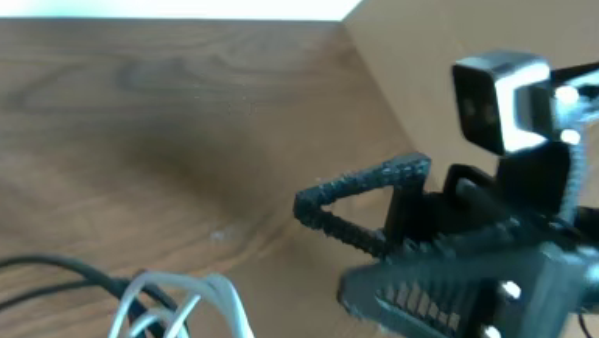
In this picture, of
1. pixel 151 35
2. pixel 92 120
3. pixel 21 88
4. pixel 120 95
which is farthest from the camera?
pixel 151 35

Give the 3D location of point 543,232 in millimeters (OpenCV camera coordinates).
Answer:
(98, 26, 210)

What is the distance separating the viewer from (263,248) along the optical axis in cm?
61.8

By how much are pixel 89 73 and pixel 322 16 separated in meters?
0.530

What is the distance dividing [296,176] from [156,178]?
0.744 feet

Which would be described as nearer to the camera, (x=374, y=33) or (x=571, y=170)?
(x=571, y=170)

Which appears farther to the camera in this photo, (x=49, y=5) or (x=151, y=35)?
(x=151, y=35)

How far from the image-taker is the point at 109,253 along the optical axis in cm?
48.0

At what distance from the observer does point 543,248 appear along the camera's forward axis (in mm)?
197

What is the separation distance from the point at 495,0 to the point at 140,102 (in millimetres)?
604

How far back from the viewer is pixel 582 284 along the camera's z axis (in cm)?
19.8

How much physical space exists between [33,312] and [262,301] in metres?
0.252

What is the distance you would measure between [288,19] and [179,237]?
514 millimetres

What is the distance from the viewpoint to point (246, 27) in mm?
821

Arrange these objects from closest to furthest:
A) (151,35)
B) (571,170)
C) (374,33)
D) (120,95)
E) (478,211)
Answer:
(571,170) < (478,211) < (120,95) < (151,35) < (374,33)

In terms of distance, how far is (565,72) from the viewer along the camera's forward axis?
0.227m

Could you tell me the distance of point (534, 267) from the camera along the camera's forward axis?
0.193 m

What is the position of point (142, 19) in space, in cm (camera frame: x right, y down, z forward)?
(-21.0, -19.9, 66.9)

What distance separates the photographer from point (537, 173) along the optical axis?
0.798 ft

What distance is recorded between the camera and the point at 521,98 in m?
0.225

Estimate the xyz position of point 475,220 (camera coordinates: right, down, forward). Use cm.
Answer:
(8.6, 2.6, 25.6)

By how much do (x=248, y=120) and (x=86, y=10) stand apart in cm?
25.0
